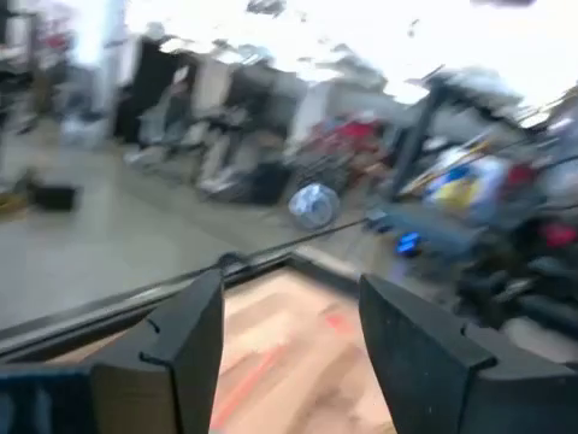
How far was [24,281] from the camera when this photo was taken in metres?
1.83

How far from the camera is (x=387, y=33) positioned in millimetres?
3586

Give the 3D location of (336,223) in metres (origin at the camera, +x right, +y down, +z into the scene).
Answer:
(0.418, 0.060, 3.543)

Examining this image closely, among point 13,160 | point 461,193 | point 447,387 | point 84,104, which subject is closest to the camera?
point 447,387

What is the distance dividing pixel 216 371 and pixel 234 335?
14.75 inches

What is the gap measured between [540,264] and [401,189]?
926 mm

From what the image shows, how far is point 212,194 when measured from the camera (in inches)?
145.85

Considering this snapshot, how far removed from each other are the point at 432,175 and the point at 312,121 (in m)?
2.80

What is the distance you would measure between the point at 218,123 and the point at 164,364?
4.13 m

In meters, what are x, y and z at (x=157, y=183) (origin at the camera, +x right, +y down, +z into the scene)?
(-1.246, -0.312, 3.598)

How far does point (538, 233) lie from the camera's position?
546mm

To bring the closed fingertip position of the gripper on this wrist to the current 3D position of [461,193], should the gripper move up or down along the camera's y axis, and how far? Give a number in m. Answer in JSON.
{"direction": "up", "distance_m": 0.103}

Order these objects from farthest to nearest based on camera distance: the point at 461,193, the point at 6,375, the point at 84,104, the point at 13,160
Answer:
1. the point at 84,104
2. the point at 13,160
3. the point at 461,193
4. the point at 6,375

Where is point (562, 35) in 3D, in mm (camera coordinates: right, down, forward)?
(1792, -1190, 2683)

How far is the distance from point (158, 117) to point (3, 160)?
1.38 meters

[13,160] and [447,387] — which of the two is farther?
[13,160]

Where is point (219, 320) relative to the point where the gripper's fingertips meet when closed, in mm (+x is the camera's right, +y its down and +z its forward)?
(-19, 5, -17)

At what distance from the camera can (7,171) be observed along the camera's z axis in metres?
2.84

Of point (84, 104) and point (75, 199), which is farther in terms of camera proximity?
point (84, 104)

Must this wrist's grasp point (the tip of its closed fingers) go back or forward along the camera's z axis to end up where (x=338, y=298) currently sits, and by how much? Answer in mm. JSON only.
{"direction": "forward", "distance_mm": 484}

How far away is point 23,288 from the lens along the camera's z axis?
70.12 inches

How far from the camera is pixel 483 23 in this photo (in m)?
3.03

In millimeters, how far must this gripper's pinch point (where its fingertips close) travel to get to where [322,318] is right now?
435

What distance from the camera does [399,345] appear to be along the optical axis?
8.4cm

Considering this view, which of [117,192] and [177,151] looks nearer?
[117,192]

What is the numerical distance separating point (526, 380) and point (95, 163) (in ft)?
13.70

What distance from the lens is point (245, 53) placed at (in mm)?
3946
